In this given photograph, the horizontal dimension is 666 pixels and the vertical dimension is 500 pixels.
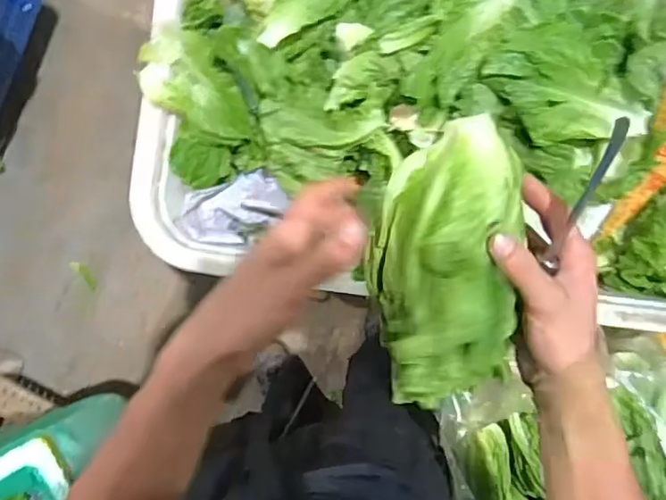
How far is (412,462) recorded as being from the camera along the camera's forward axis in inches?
20.86

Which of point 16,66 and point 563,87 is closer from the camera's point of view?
point 563,87

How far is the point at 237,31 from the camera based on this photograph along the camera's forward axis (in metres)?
0.665

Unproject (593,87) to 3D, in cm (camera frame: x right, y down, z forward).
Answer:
(28.2, -17.7, 60.3)

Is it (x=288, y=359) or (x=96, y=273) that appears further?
(x=96, y=273)

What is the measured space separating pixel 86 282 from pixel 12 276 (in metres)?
0.198

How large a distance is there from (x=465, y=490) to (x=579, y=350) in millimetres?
313

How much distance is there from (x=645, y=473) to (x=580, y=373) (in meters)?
0.279

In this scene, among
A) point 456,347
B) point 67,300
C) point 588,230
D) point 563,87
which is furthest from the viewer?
point 67,300

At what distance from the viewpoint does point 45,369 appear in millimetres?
1572

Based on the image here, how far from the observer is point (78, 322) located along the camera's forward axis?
1.574 meters

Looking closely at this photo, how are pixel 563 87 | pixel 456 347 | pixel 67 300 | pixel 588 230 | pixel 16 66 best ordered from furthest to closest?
pixel 67 300 > pixel 16 66 > pixel 588 230 > pixel 563 87 > pixel 456 347

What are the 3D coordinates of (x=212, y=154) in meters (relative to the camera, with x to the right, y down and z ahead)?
(-0.161, -0.126, 0.740)

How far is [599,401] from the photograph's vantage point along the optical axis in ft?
1.217

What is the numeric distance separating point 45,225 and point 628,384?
1498mm

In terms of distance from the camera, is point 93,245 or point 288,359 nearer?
point 288,359

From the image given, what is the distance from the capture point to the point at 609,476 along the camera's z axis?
1.211 ft

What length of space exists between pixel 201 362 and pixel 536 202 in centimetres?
25.4

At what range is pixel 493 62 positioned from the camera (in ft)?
1.913

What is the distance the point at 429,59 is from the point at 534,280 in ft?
0.991

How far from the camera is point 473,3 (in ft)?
2.021

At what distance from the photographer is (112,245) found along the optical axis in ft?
5.186

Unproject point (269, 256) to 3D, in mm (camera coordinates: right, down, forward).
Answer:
(-38, 4, 330)
